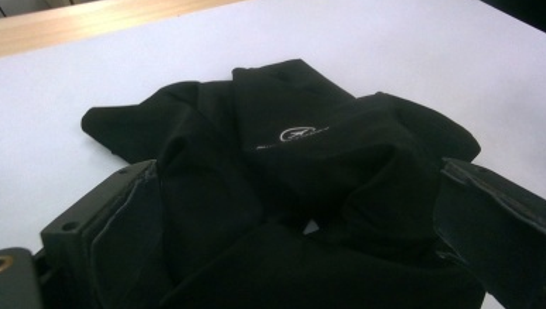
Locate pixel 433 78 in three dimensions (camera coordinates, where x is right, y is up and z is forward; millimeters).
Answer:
(163, 77, 312)

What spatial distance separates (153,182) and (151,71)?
20.0 centimetres

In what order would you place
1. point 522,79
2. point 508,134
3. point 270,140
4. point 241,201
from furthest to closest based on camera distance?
point 522,79
point 508,134
point 270,140
point 241,201

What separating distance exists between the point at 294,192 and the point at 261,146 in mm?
37

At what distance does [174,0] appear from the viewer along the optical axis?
1.198 feet

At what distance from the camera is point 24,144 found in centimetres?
19.8

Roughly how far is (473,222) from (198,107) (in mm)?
171

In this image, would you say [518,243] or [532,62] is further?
[532,62]

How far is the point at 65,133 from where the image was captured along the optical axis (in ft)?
0.684

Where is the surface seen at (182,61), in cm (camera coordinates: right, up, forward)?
(-8.1, 8.3, 27.2)

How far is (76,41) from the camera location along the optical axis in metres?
0.268

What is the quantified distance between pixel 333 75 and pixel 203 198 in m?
0.187

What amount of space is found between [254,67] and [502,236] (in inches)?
9.62

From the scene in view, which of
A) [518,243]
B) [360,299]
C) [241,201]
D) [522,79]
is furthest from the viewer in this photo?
[522,79]

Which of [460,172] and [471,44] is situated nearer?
[460,172]

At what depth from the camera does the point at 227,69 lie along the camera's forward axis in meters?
0.274

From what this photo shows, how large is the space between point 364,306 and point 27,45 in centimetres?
34.5

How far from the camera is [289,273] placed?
0.431 ft

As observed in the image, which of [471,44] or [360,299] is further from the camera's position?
[471,44]

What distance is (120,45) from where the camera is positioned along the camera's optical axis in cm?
27.3

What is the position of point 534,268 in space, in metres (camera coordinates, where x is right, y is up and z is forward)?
(0.054, -0.023, 0.064)

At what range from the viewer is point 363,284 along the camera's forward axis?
133 mm

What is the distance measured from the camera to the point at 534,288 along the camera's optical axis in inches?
2.52
